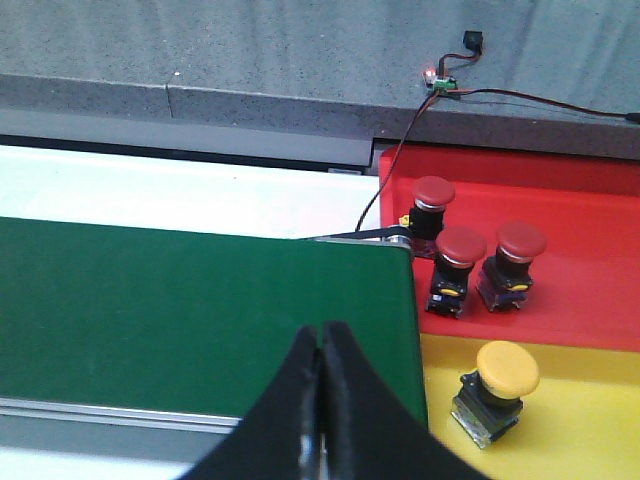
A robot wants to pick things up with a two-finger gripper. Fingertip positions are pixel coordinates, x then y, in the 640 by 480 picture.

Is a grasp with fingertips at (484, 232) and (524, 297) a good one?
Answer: Yes

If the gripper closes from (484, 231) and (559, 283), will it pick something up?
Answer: Yes

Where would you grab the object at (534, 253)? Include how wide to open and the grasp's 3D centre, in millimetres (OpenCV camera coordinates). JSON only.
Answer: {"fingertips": [[487, 244], [542, 276]], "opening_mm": 50, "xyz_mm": [164, 26, 412]}

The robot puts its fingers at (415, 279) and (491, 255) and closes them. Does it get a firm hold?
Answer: No

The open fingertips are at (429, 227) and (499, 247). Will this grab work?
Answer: No

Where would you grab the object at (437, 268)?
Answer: [[417, 257], [491, 280]]

